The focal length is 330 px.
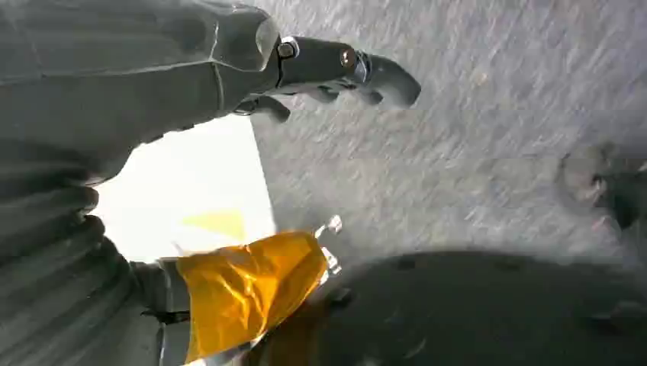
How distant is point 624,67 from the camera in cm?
38.1

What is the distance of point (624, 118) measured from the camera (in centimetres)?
39.2

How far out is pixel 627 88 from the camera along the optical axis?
0.384 metres

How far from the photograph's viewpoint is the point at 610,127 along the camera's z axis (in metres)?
0.404

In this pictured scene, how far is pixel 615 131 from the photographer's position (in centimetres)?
40.2

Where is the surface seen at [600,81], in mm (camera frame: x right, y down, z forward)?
(339, -125, 399)

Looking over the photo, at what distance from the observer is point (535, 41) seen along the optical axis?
1.422ft

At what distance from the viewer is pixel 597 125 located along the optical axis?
16.26 inches

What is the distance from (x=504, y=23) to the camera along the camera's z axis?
0.452m

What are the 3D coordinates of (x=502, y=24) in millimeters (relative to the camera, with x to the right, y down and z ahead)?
(249, -222, 455)

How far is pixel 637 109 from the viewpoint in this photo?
382mm
